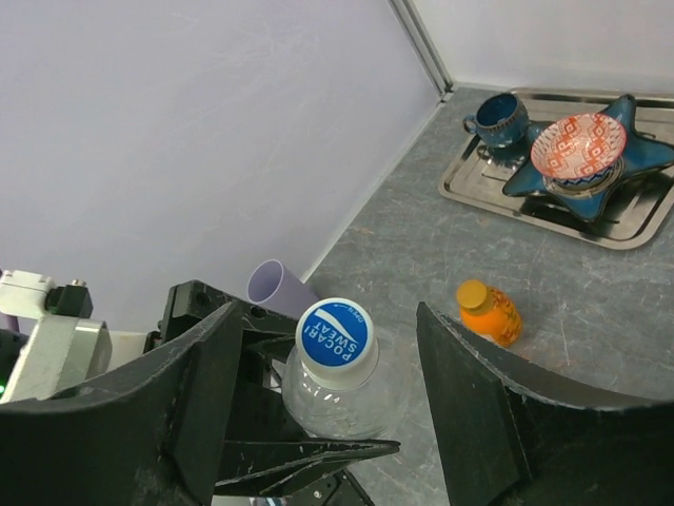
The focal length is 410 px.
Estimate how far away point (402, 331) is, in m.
0.669
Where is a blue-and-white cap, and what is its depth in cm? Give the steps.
Position in the image: (335, 342)
Edges: (299, 353), (373, 336)
Apparent span = sqrt((373 - 299)**2 + (353 - 336)**2) = 76 px
Real span ~ 2.8 cm
Distance = focal length * real span / apparent span = 410 * 2.8 / 76 = 15.1 cm
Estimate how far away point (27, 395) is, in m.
0.145
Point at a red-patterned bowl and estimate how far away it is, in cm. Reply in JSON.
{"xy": [574, 152], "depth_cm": 61.7}
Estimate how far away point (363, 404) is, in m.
0.181
